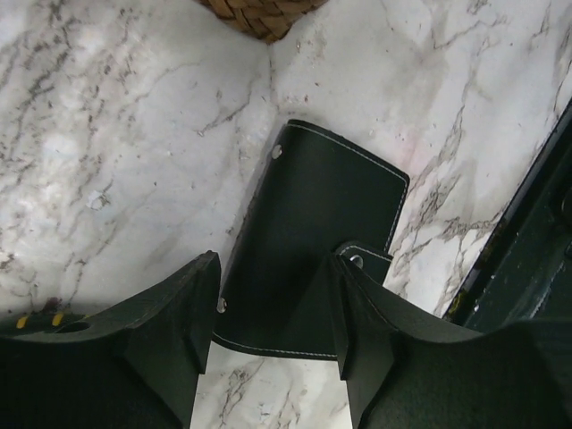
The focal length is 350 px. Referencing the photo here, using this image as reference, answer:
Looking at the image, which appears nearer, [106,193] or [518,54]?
[106,193]

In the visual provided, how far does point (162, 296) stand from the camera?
0.096 meters

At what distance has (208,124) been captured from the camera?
150mm

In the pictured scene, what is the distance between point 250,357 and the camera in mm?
181

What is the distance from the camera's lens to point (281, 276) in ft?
0.522

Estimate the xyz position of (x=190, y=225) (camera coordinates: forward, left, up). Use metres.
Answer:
(0.155, 0.043, -0.003)

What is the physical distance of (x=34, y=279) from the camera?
5.26 inches

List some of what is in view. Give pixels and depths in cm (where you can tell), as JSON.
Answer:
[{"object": "card holder", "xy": [313, 222], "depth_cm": 15.8}, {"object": "metal snap", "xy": [357, 262]}]

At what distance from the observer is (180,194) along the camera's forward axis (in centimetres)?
15.0

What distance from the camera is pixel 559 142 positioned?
0.835ft

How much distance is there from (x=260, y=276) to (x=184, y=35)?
105mm

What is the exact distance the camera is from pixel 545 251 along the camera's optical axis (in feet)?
0.892

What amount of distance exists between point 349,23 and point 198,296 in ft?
0.469

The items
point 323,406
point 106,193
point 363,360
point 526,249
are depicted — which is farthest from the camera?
point 526,249

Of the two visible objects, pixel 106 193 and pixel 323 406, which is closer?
pixel 106 193

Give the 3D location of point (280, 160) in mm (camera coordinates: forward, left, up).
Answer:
(154, 4, 26)

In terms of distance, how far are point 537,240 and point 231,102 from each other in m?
0.253

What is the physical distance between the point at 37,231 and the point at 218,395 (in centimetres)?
11.3
